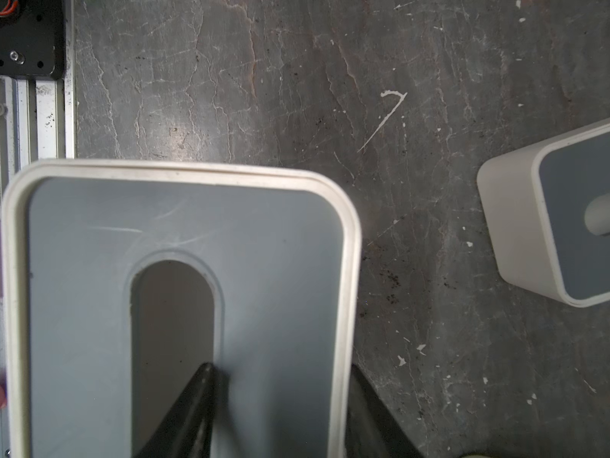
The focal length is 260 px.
Need depth of the point at column 339, row 149 from the camera. I need it in centimetres. Return JSON.
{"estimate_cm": 26.0}
Can you tell me which is farther away, the point at column 250, row 416 or the point at column 491, row 99? Return JSON.
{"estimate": "point at column 491, row 99"}
Estimate depth: the point at column 101, row 124. I need it in centimetres. Return JSON.
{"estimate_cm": 24.3}
